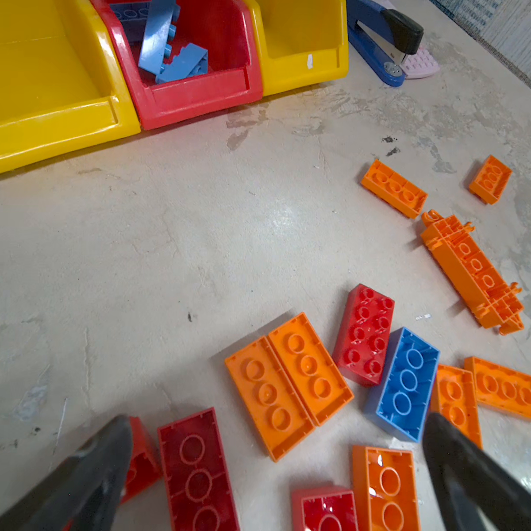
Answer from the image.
In reality, the orange brick seen at (265,388) is 3.2 centimeters wide.
Of the orange brick seen at (265,388) and the stapler, the lower depth value goes to the orange brick.
The Euclidean distance from the orange brick seen at (265,388) to the blue brick seen at (398,399) measures 9.4 centimeters.
The blue brick seen at (398,399) lies at roughly 20.7 centimeters from the camera.
